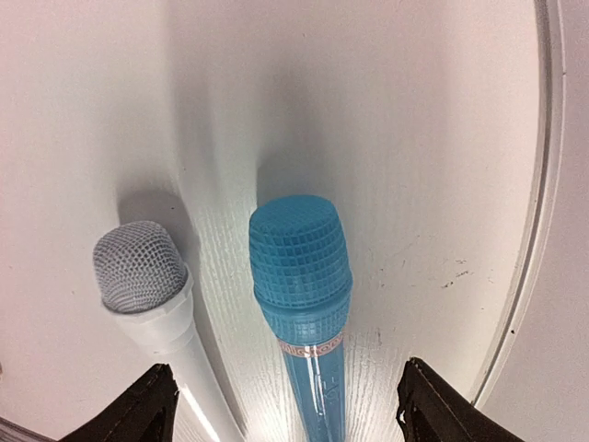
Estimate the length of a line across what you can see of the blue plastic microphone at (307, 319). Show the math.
Physical size ≈ 3.7 cm
Endpoints: (268, 324), (348, 315)
Apparent size = √((348 − 268)² + (324 − 315)²) = 81 px
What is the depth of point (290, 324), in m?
0.133
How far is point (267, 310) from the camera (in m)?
0.133
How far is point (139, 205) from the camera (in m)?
0.158
